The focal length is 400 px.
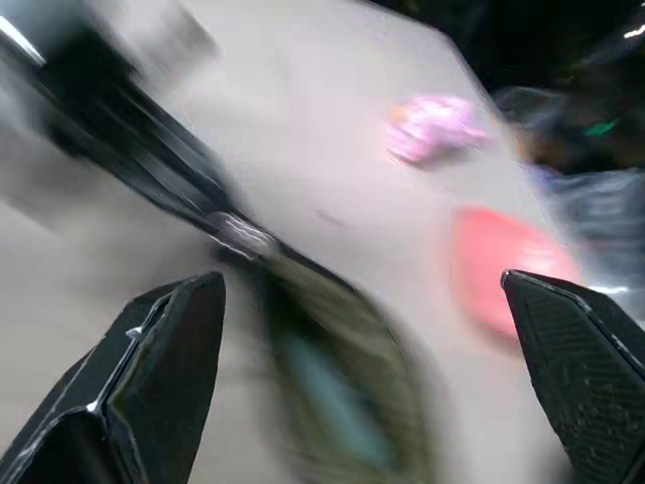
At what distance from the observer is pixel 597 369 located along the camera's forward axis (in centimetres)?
6.7

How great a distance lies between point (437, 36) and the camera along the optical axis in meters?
0.854

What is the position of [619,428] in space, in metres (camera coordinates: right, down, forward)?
(0.048, 0.030, 0.062)

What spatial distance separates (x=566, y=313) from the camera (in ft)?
0.247

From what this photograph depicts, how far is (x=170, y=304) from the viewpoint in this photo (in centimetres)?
7.4

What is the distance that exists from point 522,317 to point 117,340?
85 millimetres

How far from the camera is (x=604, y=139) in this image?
0.939 m

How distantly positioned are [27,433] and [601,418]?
8.9cm

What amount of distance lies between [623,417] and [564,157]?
3.445 feet

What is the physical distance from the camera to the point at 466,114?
1.597ft

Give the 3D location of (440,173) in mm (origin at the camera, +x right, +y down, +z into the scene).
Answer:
(154, -83, 491)

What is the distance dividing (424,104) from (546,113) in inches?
24.13

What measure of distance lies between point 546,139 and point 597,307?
3.279 feet

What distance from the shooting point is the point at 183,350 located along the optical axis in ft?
0.239

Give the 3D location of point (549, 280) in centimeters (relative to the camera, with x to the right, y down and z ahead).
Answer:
(5.1, 0.9, 8.6)

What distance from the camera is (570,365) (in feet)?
0.243

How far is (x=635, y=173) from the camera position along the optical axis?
2.893 feet

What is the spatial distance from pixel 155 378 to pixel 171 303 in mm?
16
